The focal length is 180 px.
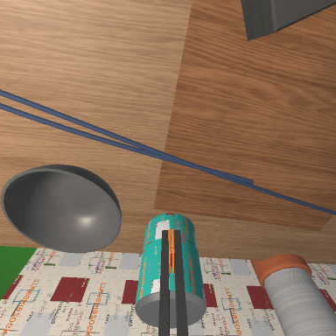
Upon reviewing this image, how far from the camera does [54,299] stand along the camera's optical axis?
522 mm

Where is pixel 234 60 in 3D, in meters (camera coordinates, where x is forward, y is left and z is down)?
(0.164, -0.063, -0.099)

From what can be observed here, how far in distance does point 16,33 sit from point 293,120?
0.905 feet

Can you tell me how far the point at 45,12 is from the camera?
0.492ft

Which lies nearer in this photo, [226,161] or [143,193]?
[226,161]

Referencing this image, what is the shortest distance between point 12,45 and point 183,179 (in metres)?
0.213

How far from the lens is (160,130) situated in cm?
20.0

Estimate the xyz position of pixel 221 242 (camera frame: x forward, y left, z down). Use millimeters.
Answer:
(294, -90, 124)

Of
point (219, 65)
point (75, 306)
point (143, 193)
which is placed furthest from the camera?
point (75, 306)

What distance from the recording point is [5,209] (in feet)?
0.646

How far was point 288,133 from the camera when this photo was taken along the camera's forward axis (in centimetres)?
19.9

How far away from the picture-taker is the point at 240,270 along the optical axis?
2.109ft

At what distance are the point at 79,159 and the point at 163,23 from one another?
0.546ft

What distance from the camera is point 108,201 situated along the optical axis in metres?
0.240

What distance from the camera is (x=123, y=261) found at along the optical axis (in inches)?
25.04

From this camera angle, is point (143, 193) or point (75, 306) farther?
point (75, 306)

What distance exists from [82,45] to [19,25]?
52 mm
